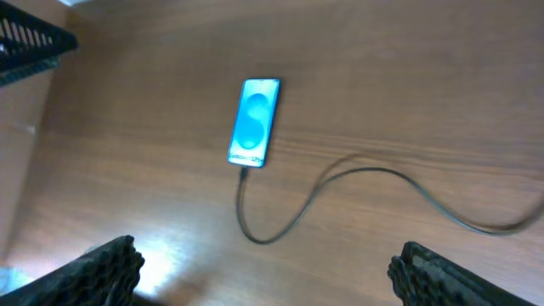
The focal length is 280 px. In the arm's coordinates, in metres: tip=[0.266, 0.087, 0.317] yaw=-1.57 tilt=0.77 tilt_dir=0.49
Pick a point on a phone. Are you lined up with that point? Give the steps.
Phone: at (250, 139)
Going straight down, the gripper lands at: (368, 226)
Error right in the image ≈ -0.185 m
Error up in the image ≈ 0.143 m
Image right, in the arm's axes = (cos(yaw), sin(yaw)) = (cos(-1.57), sin(-1.57)) = (0.001, -1.000)
Image up, in the arm's axes = (-sin(yaw), cos(yaw)) = (1.000, 0.001)
Move = error right × image right + error up × image up = -0.185 × (0.001, -1.000) + 0.143 × (1.000, 0.001) = (0.143, 0.185) m
New position = tip + move = (0.266, 0.087) + (0.143, 0.185) = (0.409, 0.272) m
Length of the move = √(0.143² + 0.185²) = 0.234 m
Lined up (within 0.02 m)? 0.234 ≥ 0.02, so no
